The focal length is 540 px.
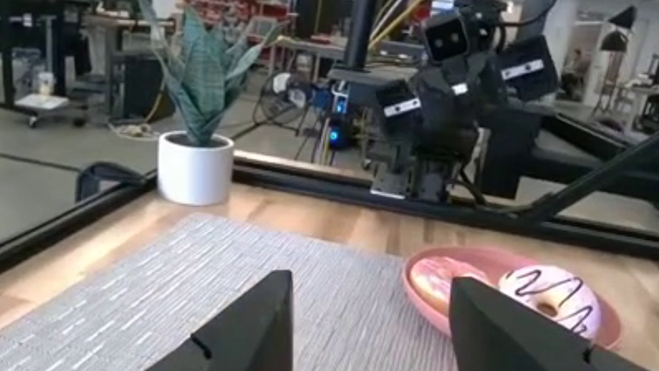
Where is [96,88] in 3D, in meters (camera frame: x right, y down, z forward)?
(-1.799, -0.747, 4.161)

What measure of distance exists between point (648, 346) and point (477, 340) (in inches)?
20.22

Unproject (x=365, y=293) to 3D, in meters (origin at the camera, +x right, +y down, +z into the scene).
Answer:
(0.033, 0.100, 0.493)

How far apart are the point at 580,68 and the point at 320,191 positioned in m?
4.015

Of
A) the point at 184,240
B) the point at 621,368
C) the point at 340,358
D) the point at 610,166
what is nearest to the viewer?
the point at 621,368

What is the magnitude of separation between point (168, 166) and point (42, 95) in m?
3.716

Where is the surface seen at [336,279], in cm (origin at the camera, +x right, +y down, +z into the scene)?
(0.7, 9.0, 51.5)

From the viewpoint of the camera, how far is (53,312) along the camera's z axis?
41.0 cm

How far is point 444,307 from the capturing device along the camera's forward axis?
448 mm

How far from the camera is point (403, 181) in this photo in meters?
0.758

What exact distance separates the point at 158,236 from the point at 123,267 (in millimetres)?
83

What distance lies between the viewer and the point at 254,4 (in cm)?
409.2

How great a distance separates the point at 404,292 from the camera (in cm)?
50.9

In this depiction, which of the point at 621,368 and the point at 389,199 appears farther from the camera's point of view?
the point at 389,199

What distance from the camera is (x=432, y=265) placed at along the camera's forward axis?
524mm

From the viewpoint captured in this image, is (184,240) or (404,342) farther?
(184,240)

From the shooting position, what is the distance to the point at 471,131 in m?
0.722

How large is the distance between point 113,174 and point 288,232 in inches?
10.26

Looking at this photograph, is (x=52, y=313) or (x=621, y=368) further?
(x=52, y=313)

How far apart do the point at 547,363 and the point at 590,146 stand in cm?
102.1

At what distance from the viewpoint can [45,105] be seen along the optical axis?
3.732 metres

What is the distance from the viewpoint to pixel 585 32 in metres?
4.114

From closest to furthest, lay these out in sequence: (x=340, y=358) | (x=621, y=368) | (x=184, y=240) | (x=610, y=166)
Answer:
1. (x=621, y=368)
2. (x=340, y=358)
3. (x=184, y=240)
4. (x=610, y=166)
